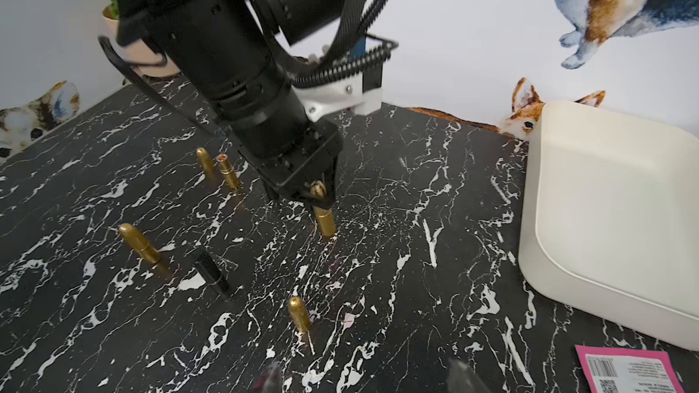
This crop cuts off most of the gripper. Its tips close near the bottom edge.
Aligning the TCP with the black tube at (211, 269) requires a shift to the left.
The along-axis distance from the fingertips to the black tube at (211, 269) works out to 22.3 cm.
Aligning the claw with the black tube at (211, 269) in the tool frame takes 18.9 cm left and 12.9 cm down.
